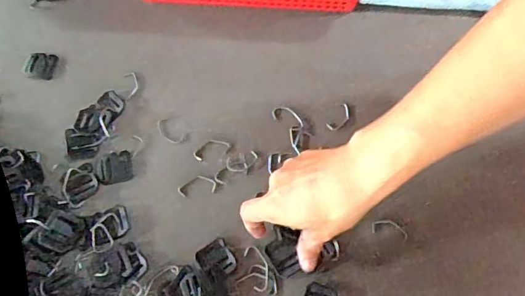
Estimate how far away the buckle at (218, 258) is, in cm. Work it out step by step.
Endpoints: (209, 242), (230, 273)
Actual size ≈ 3.4 cm
Apparent size = √((230 - 209)² + (273 - 242)²) = 37 px
Focal length ≈ 450 px
Distance from the camera = focal length × actual size / apparent size = 450 × 3.4 / 37 = 41.4 cm
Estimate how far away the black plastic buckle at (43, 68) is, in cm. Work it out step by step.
Endpoints: (23, 66), (57, 66)
Actual size ≈ 3.7 cm
Apparent size = 57 - 23 = 34 px
Distance from the camera = focal length × actual size / apparent size = 450 × 3.7 / 34 = 49.0 cm
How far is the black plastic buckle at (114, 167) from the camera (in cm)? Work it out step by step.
Endpoints: (94, 168), (132, 168)
Actual size ≈ 3.8 cm
Apparent size = 132 - 94 = 38 px
Distance from the camera = focal length × actual size / apparent size = 450 × 3.8 / 38 = 45.0 cm
